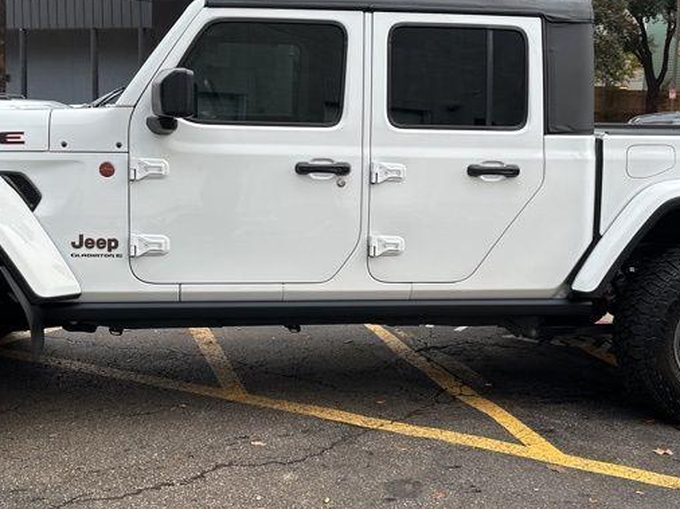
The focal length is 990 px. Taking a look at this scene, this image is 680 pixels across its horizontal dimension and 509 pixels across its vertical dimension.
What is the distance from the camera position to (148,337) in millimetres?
6327

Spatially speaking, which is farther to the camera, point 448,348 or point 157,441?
point 448,348

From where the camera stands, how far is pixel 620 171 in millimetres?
4538

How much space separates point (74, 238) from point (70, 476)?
999mm

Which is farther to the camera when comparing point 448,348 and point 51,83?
point 51,83

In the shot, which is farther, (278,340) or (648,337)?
(278,340)

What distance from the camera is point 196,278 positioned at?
438cm

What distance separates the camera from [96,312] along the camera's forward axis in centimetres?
436

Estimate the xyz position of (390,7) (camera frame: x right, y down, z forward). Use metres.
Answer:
(0.23, -1.11, 4.37)

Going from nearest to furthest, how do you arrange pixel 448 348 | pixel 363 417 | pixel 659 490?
pixel 659 490 < pixel 363 417 < pixel 448 348

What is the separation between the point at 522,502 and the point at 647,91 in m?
36.0

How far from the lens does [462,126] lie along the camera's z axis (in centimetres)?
444

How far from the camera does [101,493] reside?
3948 millimetres

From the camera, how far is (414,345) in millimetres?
6239

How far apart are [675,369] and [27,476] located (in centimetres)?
292

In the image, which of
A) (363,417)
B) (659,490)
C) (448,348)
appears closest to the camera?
(659,490)

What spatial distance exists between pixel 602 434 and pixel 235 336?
2.58 meters

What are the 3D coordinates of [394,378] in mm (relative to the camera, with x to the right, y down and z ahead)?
(305, 689, 5538)

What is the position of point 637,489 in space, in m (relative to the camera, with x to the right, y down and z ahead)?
(1.22, 0.96, 4.07)

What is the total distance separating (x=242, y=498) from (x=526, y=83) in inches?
86.4

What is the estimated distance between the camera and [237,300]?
443cm

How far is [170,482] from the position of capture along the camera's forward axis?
4056mm

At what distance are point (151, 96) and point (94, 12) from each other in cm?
2565
